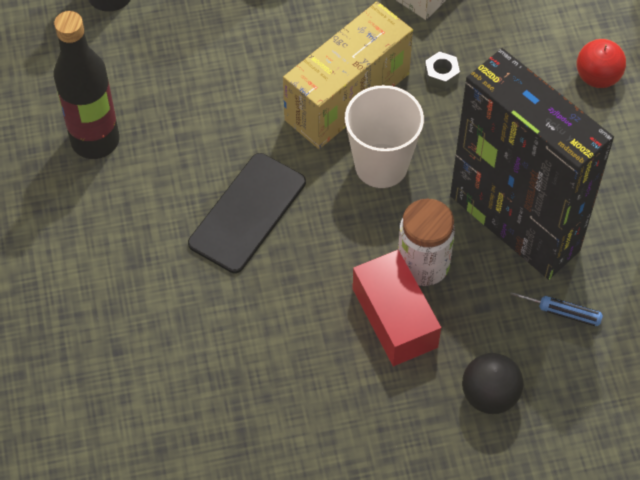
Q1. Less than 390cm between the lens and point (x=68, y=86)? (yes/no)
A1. Yes.

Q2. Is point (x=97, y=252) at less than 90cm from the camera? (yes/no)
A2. No.

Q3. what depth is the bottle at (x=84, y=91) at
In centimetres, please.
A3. 178cm.

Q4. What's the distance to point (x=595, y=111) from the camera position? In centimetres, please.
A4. 193cm.

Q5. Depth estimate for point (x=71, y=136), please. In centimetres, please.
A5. 187cm.

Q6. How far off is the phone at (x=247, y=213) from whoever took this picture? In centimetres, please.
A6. 185cm.

